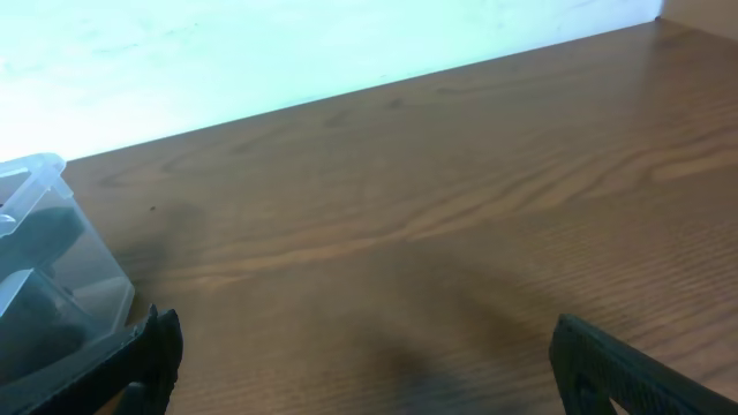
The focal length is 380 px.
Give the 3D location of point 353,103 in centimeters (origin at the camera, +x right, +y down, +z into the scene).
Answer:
(-1.8, -15.3, 55.5)

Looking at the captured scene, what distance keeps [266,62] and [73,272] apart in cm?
38.4

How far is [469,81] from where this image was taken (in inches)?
21.14

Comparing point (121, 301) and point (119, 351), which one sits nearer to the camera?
point (119, 351)

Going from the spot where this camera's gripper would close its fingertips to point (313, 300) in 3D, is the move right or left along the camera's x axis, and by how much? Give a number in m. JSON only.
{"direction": "left", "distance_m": 0.041}

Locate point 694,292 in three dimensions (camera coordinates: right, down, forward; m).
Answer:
(0.213, 0.056, 0.239)

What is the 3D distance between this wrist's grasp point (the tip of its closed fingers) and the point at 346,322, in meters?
0.187

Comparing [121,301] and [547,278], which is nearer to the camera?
[547,278]

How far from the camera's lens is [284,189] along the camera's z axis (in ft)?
1.376

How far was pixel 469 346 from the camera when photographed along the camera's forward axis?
0.793 ft

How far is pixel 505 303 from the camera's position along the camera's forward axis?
25.9cm

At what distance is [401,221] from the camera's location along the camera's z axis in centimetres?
34.2

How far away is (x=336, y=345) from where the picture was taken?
261 millimetres

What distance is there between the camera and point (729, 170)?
312mm

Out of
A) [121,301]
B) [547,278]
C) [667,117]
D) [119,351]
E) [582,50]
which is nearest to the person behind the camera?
[119,351]

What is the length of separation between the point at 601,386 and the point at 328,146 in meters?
0.423

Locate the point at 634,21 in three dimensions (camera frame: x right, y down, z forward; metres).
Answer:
(0.421, -0.289, 0.579)

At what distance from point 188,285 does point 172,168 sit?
23.7 cm

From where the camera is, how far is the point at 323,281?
30.7 centimetres

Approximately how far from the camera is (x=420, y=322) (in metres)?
0.262

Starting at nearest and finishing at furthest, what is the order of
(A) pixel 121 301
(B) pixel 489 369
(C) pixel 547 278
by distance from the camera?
(B) pixel 489 369
(C) pixel 547 278
(A) pixel 121 301

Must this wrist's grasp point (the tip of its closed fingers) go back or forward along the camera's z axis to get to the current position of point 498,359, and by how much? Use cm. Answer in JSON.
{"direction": "forward", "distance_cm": 13.7}

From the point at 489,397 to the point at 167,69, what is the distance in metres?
0.573

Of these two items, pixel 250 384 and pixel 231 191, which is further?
pixel 231 191

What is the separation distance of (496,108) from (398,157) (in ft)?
0.480

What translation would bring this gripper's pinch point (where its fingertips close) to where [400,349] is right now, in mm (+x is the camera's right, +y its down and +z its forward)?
(24, 61, 155)

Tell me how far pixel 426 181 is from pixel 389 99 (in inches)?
8.23
